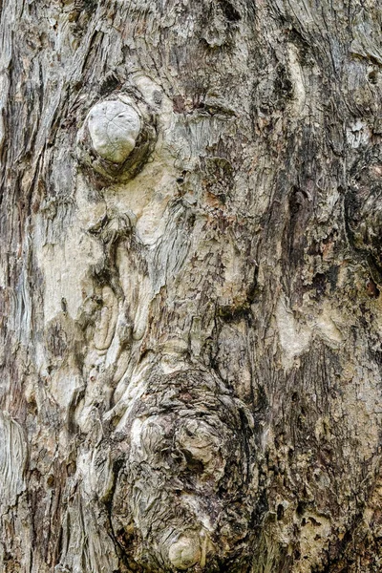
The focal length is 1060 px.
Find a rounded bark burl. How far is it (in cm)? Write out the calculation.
Pixel: (116, 138)
Edge pixels: (95, 184), (139, 95)
Apparent span = √((139 − 95)² + (184 − 95)²) = 99 px
Real span ≈ 13.4 cm
Depth = focal length × real span / apparent span = 1060 × 13.4 / 99 = 143.5 cm
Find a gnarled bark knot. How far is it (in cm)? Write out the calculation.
Pixel: (184, 473)
Edge pixels: (180, 568), (190, 370)
Apparent span = √((190 − 180)² + (568 − 370)²) = 198 px
Real span ≈ 25.2 cm
Depth = focal length × real span / apparent span = 1060 × 25.2 / 198 = 134.9 cm
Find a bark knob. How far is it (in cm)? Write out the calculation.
Pixel: (114, 130)
Edge pixels: (112, 100), (116, 162)
Apparent span = √((116 − 112)² + (162 − 100)²) = 62 px
Real span ≈ 8.3 cm
Depth = focal length × real span / apparent span = 1060 × 8.3 / 62 = 141.9 cm
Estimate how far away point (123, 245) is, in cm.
146.3
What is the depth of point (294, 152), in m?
1.475
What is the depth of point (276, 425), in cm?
141.8
